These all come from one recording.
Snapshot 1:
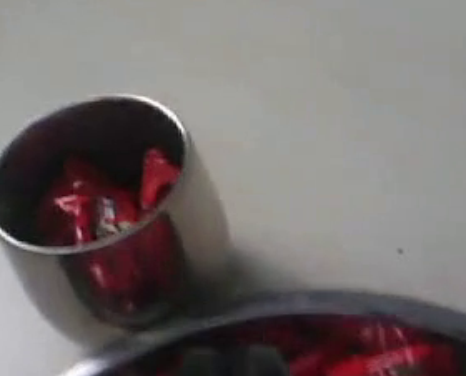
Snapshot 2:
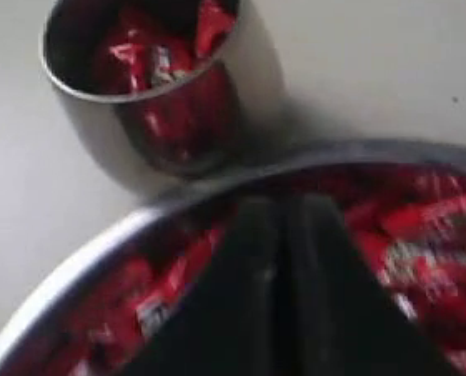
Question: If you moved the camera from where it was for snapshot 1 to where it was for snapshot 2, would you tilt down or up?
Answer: Down

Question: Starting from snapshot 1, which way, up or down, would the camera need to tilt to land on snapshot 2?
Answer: Down

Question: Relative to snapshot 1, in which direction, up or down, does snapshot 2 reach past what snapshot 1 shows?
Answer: Down

